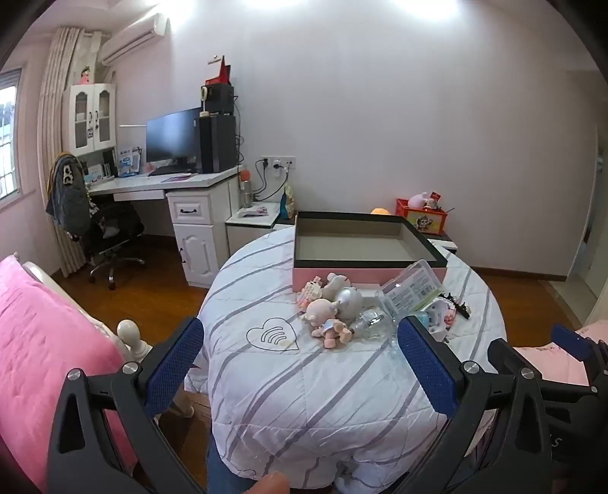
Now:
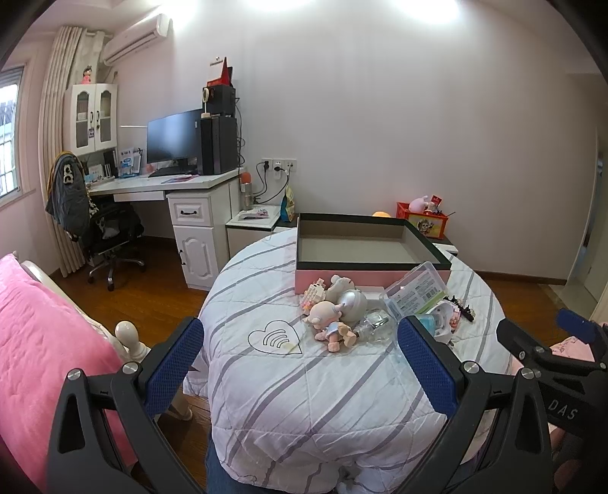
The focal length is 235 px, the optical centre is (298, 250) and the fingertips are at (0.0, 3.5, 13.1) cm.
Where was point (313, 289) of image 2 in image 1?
[310, 287]
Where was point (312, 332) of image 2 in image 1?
[309, 329]
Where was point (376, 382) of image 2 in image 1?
[371, 378]
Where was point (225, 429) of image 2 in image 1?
[224, 424]
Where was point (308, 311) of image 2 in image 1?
[305, 309]
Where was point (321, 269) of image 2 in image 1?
[318, 267]
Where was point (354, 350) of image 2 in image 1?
[350, 346]
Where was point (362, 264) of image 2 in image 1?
[359, 262]
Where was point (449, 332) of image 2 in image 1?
[444, 329]
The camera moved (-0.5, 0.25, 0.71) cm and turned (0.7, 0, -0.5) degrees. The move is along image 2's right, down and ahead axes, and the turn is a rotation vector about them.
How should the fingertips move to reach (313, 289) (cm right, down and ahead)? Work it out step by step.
Same point in image 1: (310, 287)
Lens distortion: small
With the camera's turn undone = (310, 287) rotated by (-0.7, 0, 0.5) degrees = (310, 290)
Parallax in x = 310 - 313 = -3 px, too small to triangulate
Estimated depth ~ 33.0 cm
Right of the camera = (x - centre x) * depth / focal length = (313 - 298) * 33.0 / 235 = 2.1 cm
Down from the camera = (y - centre y) * depth / focal length = (289 - 250) * 33.0 / 235 = 5.5 cm
Offset = (right, down, depth) - fingertips = (2.1, 5.5, 33.0) - (0.0, 3.5, 13.1) = (2.1, 2.0, 19.9) cm
Between the fingers? no
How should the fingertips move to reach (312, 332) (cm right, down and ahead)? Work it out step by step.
Same point in image 1: (309, 329)
Lens distortion: small
With the camera's turn undone = (309, 329) rotated by (-0.7, 0, 0.5) degrees = (308, 332)
Parallax in x = 308 - 312 = -4 px, too small to triangulate
Estimated depth ~ 29.9 cm
Right of the camera ~ 1.9 cm
Down from the camera ~ 11.0 cm
Offset = (right, down, depth) - fingertips = (1.9, 11.0, 29.9) - (0.0, 3.5, 13.1) = (1.9, 7.5, 16.8) cm
Between the fingers? no
